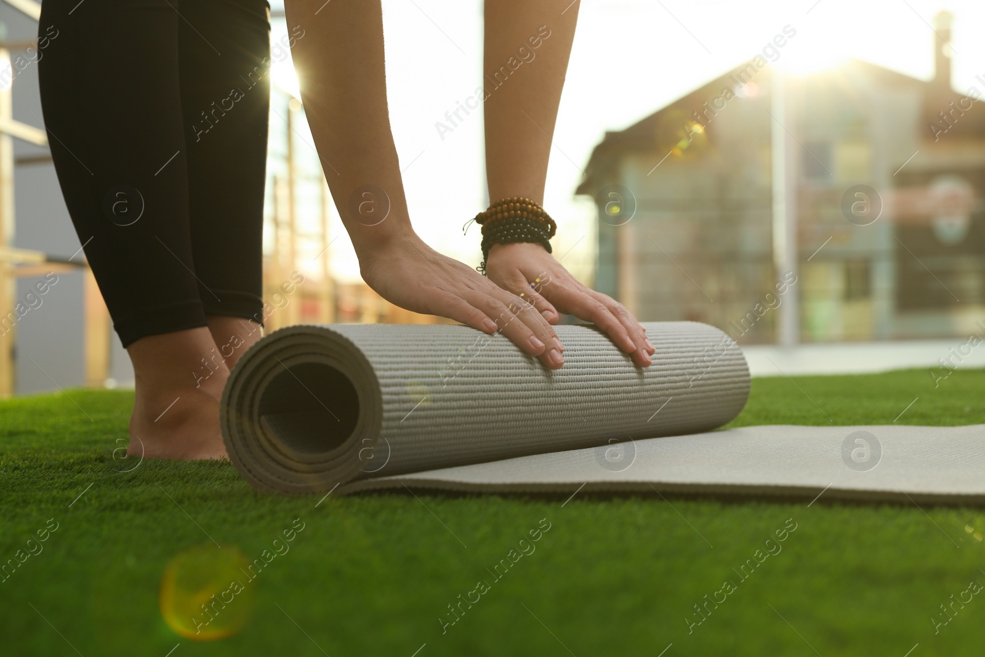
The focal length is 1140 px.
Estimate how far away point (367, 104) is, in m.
1.103
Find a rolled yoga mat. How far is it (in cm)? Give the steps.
Pixel: (461, 397)
Opposite edges: (221, 417), (748, 377)
Size in pixels = sqrt((748 - 221)**2 + (417 - 377)**2) = 529 px
Physical size ~ 46.9 cm
Depth = focal length * physical size / size in pixels = 1140 * 46.9 / 529 = 101.1 cm
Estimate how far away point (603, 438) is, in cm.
115.4
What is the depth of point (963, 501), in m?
0.853
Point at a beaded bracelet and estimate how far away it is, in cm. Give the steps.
Pixel: (516, 212)
Opposite edges: (476, 215), (550, 216)
Size in pixels = sqrt((550 - 476)**2 + (216 - 215)**2) = 74 px
Physical size ~ 7.9 cm
Depth = focal length * physical size / size in pixels = 1140 * 7.9 / 74 = 121.7 cm
